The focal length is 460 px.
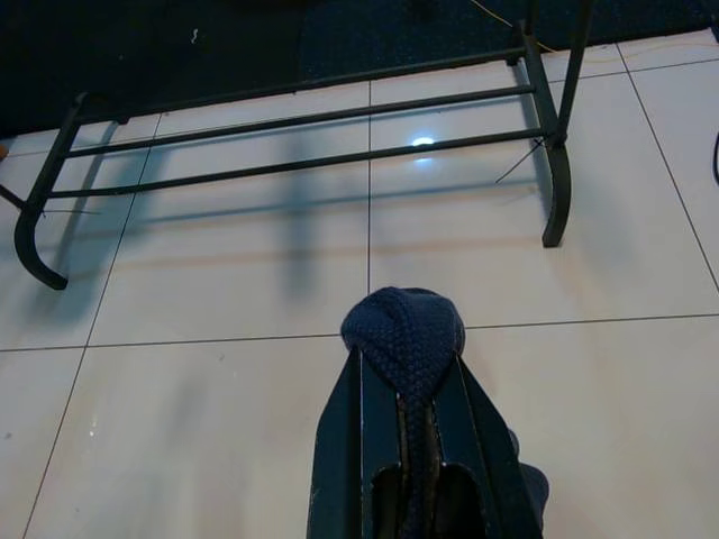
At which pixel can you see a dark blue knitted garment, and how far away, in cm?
(403, 330), 8.5 cm

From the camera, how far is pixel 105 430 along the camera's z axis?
2.610 feet

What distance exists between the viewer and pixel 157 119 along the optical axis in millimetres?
1179

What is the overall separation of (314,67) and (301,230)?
19.00 inches

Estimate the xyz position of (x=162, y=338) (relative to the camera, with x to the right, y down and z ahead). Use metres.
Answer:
(-0.382, 0.142, 0.861)

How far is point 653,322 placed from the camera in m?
0.72

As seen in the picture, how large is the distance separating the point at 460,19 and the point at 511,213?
58.9 cm

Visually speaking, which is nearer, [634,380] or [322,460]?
[322,460]

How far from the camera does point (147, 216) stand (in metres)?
1.02

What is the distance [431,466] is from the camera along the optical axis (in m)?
0.07

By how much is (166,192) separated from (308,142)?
34.8 centimetres

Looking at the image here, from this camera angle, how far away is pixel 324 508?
6.6cm

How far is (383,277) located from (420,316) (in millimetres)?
749

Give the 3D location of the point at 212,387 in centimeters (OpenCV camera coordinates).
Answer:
(-26.4, 21.9, 79.7)

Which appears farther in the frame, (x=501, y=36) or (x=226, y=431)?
(x=501, y=36)

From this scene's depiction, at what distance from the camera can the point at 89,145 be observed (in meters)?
1.19

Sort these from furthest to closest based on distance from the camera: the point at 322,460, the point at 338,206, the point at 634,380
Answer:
1. the point at 338,206
2. the point at 634,380
3. the point at 322,460

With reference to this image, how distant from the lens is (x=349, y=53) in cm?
114.6
